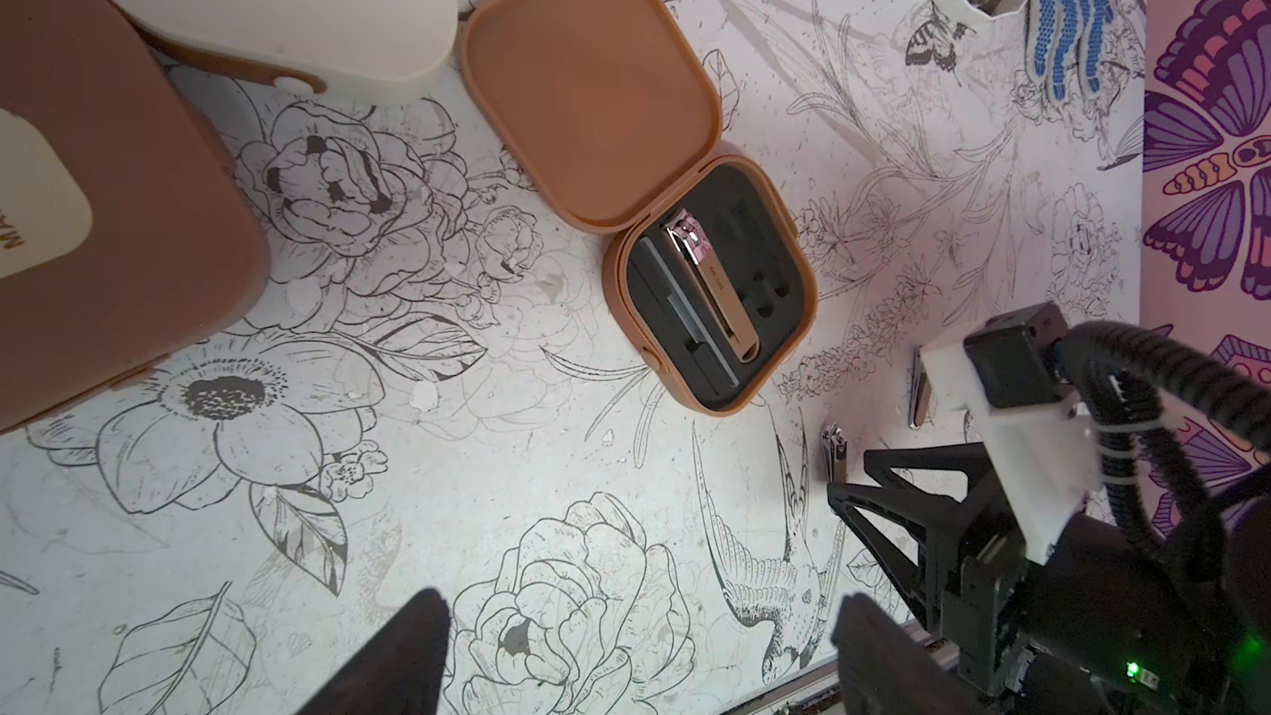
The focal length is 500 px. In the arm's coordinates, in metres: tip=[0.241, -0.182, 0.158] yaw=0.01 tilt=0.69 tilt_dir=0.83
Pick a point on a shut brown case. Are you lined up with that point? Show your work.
Shut brown case: pixel (70, 208)
Spot straight below the gripper: (485, 463)
Error right in the image ≈ -0.121 m
Error up in the image ≈ 0.087 m
Image right, in the arm's axes = (cos(yaw), sin(yaw)) = (cos(0.01), sin(0.01)) = (1.000, 0.010)
Image up, in the arm's axes = (-sin(yaw), cos(yaw)) = (-0.010, 1.000)
Move = error right × image right + error up × image up = -0.121 × (1.000, 0.010) + 0.087 × (-0.010, 1.000) = (-0.122, 0.086) m
Goal = tip + move = (0.241, -0.182) + (-0.122, 0.086) = (0.119, -0.096) m
Distance to move = √((-0.122)² + 0.086²) = 0.149 m
Lined up (within 0.02 m)? 0.149 ≥ 0.02, so no
